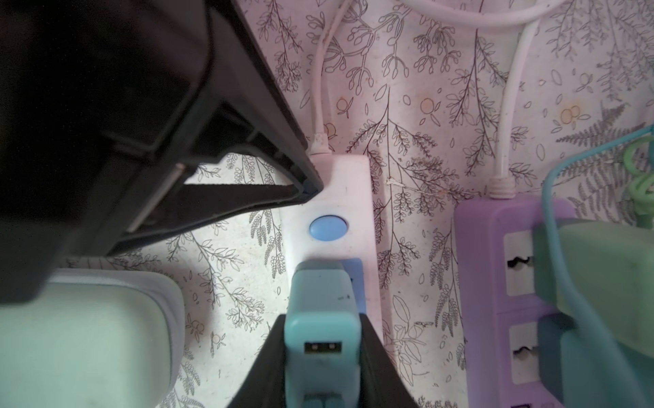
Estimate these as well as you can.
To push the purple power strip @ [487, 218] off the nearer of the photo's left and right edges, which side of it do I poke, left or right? Left
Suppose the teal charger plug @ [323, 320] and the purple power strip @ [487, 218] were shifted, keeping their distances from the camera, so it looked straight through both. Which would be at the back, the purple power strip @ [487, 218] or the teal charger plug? The purple power strip
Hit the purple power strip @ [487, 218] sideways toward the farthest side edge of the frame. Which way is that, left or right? Left
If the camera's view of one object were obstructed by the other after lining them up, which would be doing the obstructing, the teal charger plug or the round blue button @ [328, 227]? The teal charger plug
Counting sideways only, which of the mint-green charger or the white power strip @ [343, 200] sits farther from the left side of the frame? The white power strip
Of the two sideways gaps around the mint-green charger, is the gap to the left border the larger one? No
